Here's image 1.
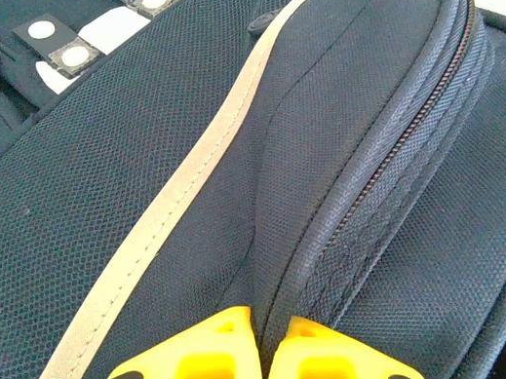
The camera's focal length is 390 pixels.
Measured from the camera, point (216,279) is 11.5 centimeters away.
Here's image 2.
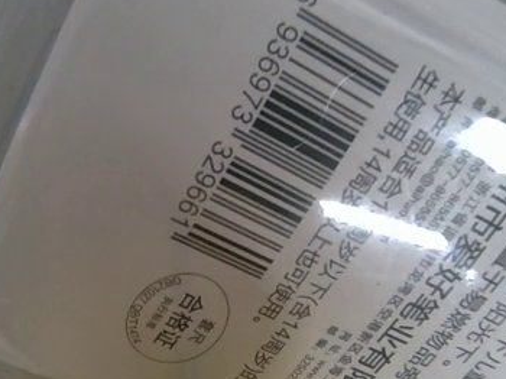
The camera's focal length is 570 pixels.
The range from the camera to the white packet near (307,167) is 8.5 centimeters.
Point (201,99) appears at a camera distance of 8.1 centimeters.
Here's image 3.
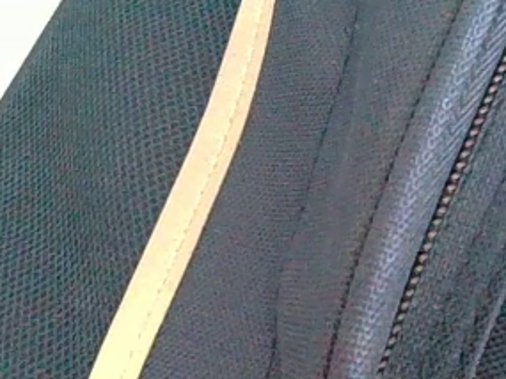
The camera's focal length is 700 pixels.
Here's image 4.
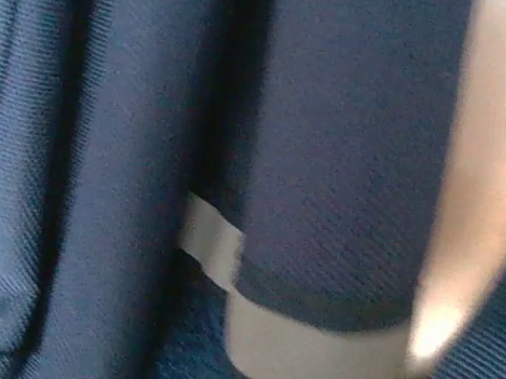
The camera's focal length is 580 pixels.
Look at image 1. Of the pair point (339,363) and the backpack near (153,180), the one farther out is the backpack near (153,180).
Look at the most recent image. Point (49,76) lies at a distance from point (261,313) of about 5.8 centimeters.
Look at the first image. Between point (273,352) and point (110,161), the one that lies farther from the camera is point (110,161).
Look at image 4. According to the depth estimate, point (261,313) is 8.4 centimeters from the camera.
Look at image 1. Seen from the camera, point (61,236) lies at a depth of 12.6 centimeters.
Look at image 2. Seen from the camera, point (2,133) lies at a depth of 7.5 centimeters.
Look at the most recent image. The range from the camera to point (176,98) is 9.7 centimeters.
